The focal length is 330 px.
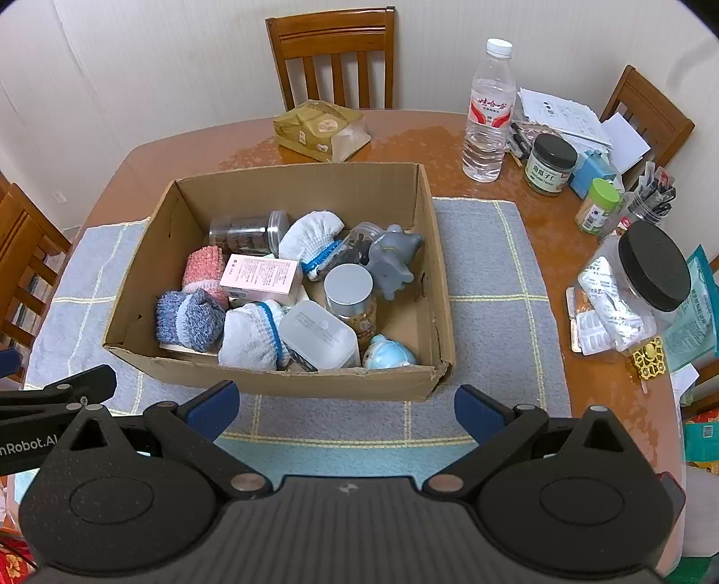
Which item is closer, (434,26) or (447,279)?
(447,279)

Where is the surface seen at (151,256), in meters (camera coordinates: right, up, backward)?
(-0.212, 0.055, -0.314)

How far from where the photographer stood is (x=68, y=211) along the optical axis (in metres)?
1.39

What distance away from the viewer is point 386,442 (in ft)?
0.97

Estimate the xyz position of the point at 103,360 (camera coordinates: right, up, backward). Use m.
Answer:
(-0.318, -0.069, -0.347)

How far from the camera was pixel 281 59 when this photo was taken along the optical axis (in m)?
0.81

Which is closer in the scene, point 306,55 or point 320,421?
point 320,421

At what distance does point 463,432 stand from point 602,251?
0.813ft

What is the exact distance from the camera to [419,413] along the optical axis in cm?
30.8

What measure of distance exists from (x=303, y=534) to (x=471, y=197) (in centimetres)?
48.4

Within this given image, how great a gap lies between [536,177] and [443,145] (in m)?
0.17

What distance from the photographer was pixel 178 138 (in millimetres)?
595

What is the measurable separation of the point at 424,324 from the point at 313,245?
14.8 centimetres

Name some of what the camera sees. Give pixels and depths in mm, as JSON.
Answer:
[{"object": "cardboard box", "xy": [287, 382], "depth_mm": 248}]

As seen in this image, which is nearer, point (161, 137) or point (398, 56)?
point (398, 56)

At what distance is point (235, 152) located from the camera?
0.54m

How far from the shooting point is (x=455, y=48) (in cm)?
81.5

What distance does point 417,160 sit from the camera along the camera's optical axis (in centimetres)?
49.1
